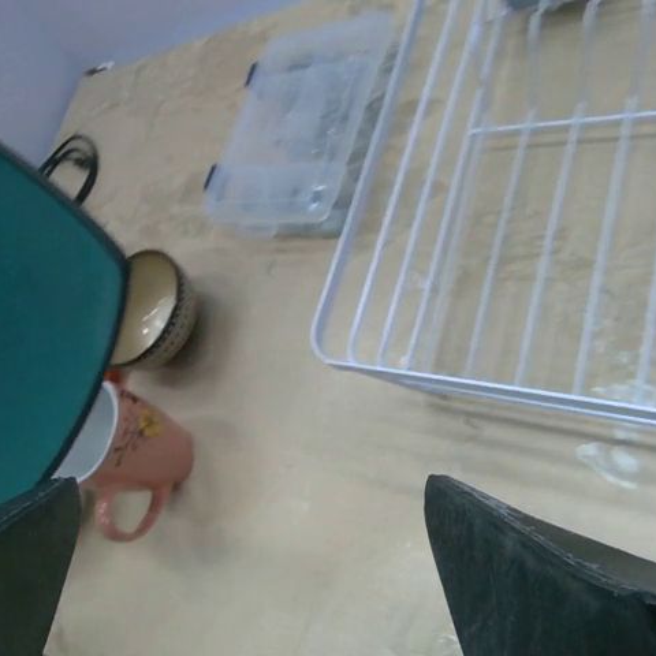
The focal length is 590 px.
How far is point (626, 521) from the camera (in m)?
0.31
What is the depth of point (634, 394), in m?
0.33
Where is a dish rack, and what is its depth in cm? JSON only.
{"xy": [577, 265], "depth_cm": 37.4}
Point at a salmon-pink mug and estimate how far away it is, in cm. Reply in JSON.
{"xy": [131, 451], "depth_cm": 42.3}
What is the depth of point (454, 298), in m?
0.41
